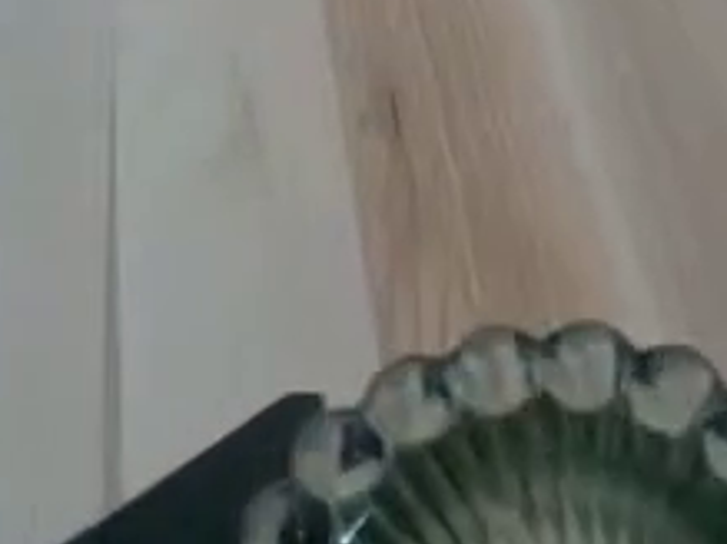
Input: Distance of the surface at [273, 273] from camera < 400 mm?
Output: Yes.
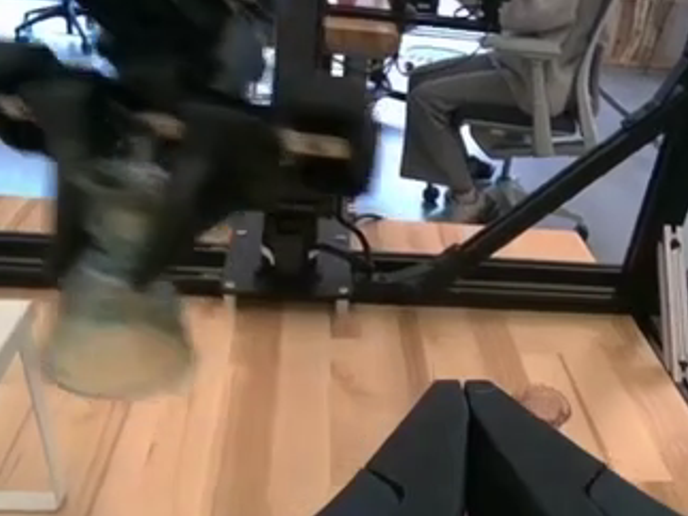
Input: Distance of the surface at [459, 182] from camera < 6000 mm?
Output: Yes.
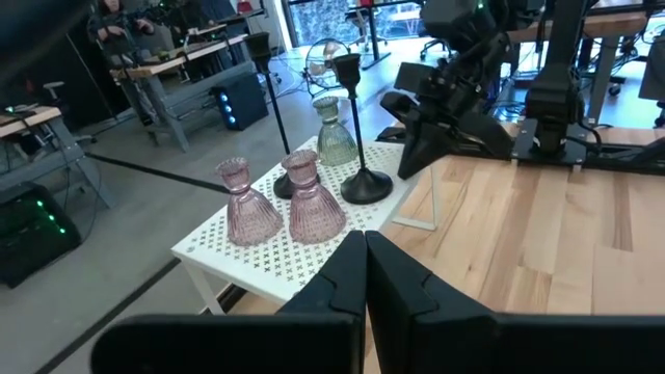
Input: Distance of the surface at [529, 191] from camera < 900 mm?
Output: Yes.
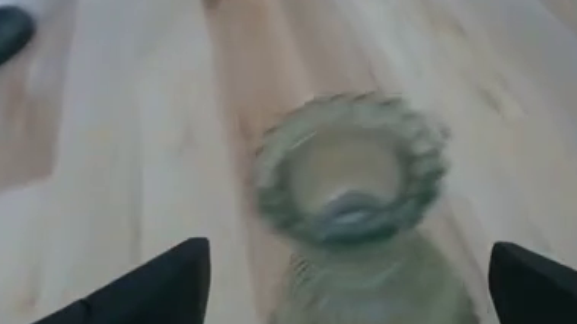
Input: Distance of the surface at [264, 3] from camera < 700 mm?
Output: Yes.
